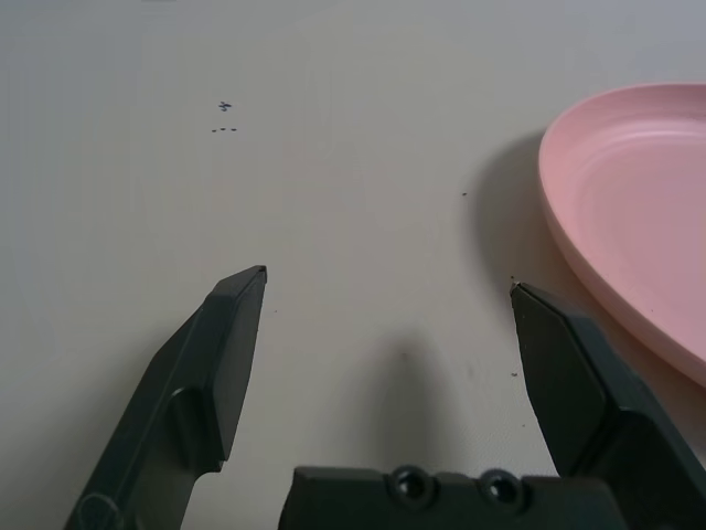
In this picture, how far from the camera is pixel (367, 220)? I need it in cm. Roughly 19.8 cm
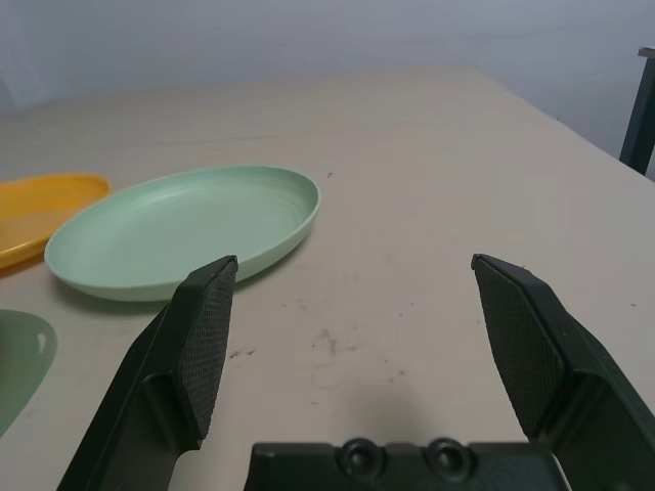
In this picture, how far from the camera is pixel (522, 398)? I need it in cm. Roughly 9.3 cm
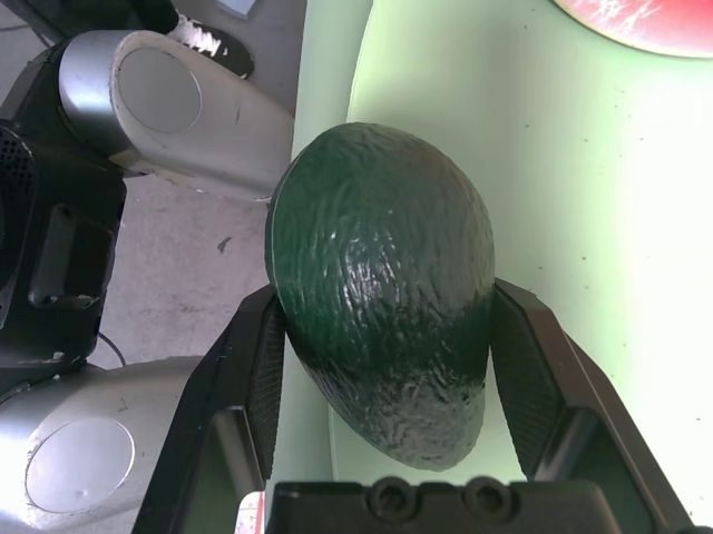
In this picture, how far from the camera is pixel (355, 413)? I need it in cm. Roughly 10.7 cm
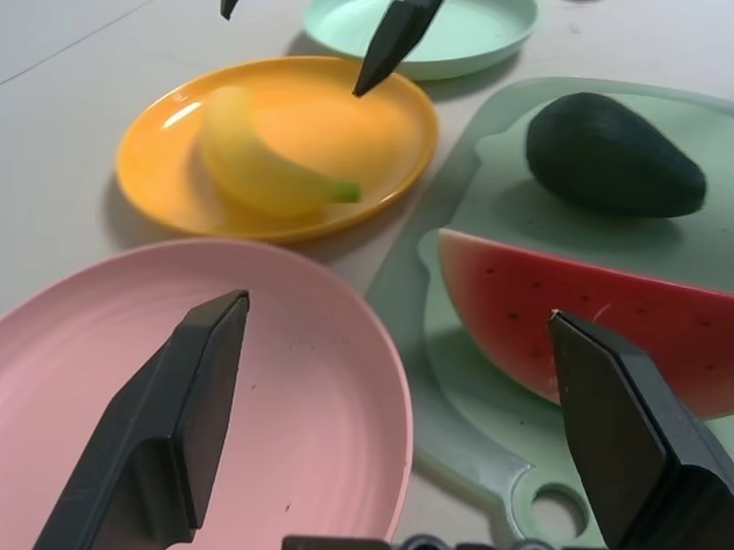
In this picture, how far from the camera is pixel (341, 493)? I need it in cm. Roughly 17.5 cm
